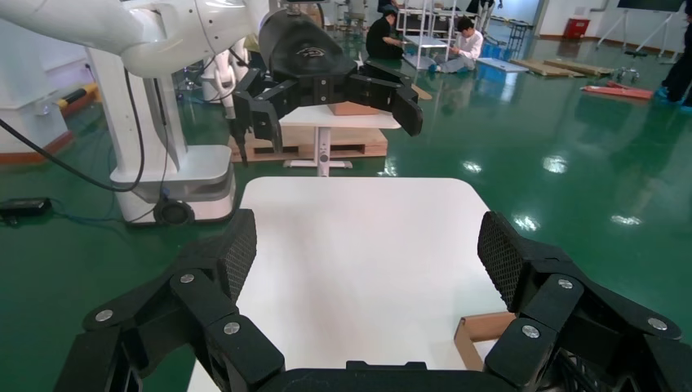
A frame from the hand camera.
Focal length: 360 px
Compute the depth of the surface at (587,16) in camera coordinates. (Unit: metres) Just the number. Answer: 6.33
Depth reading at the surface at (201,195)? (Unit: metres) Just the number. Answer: 1.54
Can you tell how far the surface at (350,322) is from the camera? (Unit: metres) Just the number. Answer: 0.56
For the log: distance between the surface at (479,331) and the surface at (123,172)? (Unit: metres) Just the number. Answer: 1.36
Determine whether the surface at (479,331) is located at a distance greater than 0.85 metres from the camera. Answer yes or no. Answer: No
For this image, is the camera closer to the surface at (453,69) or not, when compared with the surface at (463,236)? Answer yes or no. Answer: No
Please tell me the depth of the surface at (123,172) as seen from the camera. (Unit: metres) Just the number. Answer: 1.33
